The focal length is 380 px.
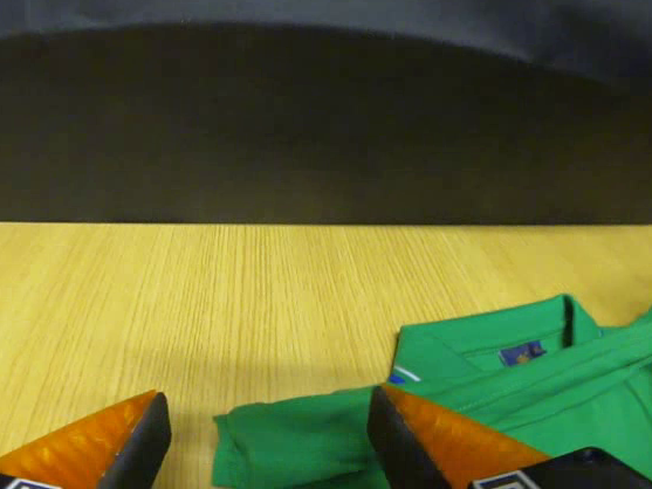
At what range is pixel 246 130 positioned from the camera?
201mm

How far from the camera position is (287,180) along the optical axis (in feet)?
0.76

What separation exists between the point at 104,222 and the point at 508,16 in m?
0.31

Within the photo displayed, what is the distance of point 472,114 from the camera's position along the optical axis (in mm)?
209

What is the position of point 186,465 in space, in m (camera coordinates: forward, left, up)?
(0.133, 0.060, -0.114)

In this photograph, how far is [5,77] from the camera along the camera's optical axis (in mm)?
139

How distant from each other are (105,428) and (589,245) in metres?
0.38

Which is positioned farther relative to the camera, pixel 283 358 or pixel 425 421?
pixel 283 358

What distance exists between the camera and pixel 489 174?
248 mm

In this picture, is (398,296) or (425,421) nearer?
(425,421)

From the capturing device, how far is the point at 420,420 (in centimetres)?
11.7

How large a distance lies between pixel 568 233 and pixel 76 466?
1.258 ft

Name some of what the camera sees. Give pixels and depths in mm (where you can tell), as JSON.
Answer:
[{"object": "wooden table", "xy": [70, 307], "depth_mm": 184}, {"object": "collar", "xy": [514, 346], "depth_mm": 197}, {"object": "green polo shirt", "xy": [596, 399]}]

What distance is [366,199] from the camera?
9.96 inches

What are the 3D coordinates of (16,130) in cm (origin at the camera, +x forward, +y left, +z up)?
(16.7, 19.4, 8.3)

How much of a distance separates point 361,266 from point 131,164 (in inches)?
6.48

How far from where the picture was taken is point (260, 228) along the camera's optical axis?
10.23 inches

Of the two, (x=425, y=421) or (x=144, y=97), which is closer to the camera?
(x=425, y=421)
